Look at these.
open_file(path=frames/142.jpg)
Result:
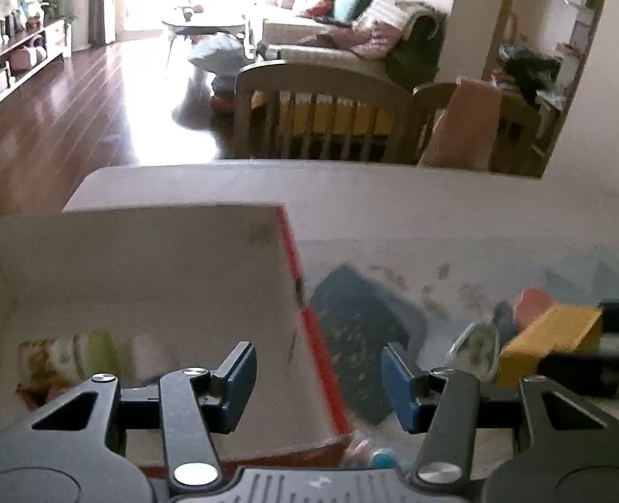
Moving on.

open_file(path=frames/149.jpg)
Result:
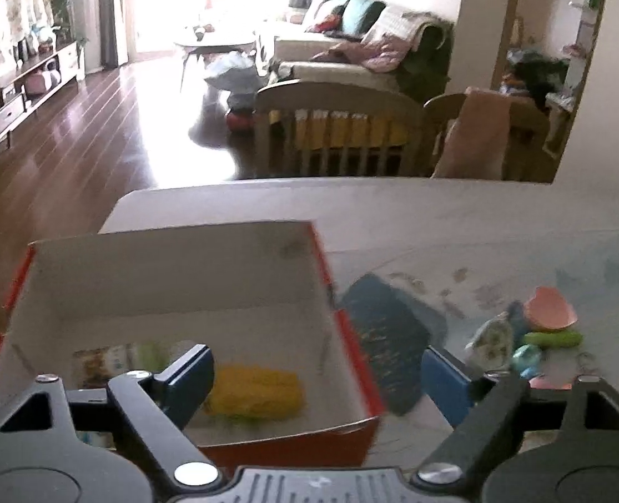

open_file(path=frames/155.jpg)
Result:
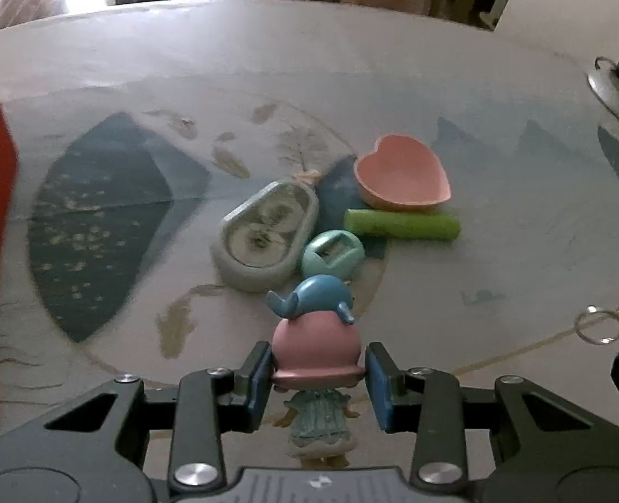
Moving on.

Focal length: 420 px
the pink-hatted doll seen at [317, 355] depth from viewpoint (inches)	6
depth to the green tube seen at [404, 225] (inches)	11
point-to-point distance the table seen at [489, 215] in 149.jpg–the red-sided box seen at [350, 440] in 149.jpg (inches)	20
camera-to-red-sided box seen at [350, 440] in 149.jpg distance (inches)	10
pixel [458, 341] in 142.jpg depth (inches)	15
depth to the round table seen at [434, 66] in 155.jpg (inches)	17
